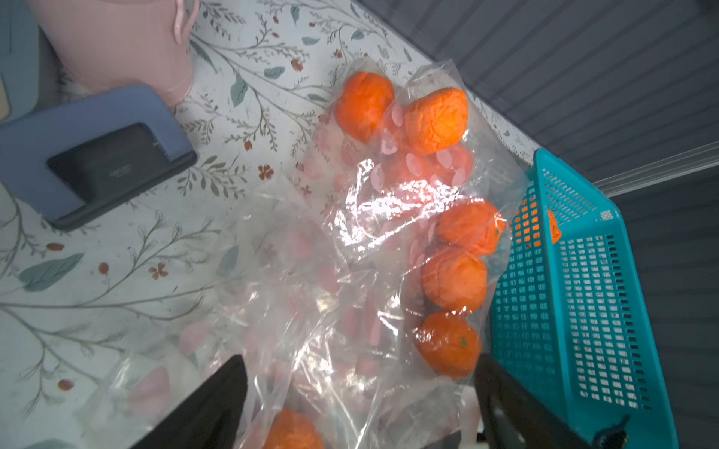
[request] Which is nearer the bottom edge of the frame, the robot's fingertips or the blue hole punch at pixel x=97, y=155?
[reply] the robot's fingertips
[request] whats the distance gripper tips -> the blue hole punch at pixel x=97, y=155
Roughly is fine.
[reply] 9in
